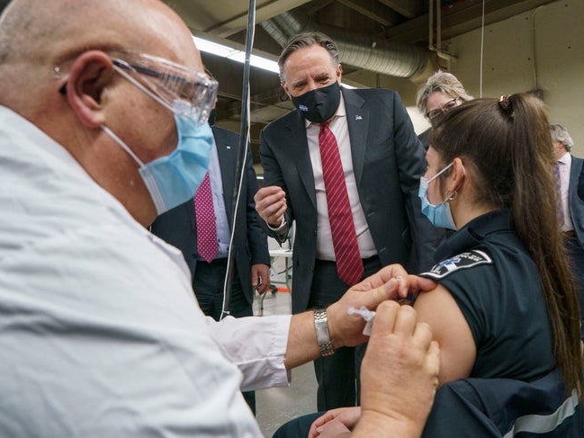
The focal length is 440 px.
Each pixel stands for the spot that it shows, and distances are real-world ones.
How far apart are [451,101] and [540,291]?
1520 millimetres

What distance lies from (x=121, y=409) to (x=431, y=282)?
0.64 meters

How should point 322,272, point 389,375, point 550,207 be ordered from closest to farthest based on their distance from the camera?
point 389,375
point 550,207
point 322,272

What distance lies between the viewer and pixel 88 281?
43 cm

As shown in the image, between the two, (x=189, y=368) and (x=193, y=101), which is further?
(x=193, y=101)

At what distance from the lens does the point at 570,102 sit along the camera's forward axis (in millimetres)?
4886

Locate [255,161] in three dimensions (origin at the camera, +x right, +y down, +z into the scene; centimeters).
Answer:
(-93, -146, 1124)

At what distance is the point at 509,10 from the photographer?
5.17 m

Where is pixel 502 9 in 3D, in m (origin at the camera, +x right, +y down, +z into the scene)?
(2.44, -2.43, 5.15)

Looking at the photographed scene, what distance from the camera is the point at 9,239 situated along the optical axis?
1.43ft

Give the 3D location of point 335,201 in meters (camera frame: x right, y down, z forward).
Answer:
(0.17, -0.07, 1.75)

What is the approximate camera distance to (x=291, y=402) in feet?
8.50

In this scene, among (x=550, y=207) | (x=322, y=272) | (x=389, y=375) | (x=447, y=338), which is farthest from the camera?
(x=322, y=272)

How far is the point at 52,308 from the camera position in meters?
0.41

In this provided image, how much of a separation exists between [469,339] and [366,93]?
1.28 m

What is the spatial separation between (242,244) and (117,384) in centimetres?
172

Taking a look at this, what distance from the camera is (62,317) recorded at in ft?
1.36

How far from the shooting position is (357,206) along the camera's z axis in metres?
1.75

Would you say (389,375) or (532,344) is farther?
(532,344)

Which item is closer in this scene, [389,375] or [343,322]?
[389,375]

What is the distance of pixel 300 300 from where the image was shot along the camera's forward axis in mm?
1802

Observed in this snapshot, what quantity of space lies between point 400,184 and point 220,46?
2688 millimetres

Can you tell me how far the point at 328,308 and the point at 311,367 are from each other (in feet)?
7.22
